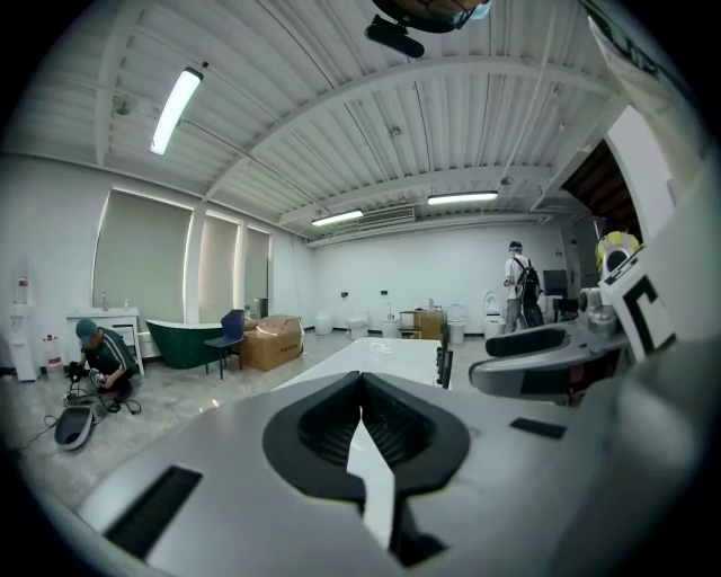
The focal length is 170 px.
Prompt: The surface at (222, 276) and the surface at (248, 343): distance? Use a full sentence.
Response: distance from the surface at (222, 276) to the surface at (248, 343) is roughly 1.76 metres

Prompt: Tell me the distance between the camera and the surface at (237, 296). Use a full sentence.
Response: Along the camera's viewing axis, the surface at (237, 296) is 3.14 metres out.

Prompt: What's the range from the camera to the surface at (222, 276)? Use a full sentence.
Response: The distance from the camera to the surface at (222, 276) comes out to 2.90 metres.

Prompt: is the surface at (399, 276) behind the surface at (248, 343) depth-wise
Response: yep

Prompt: Work out how far the surface at (427, 325) is from the camera's viewpoint. Use a full sentence.
Response: The photo places the surface at (427, 325) at a depth of 3.09 metres.

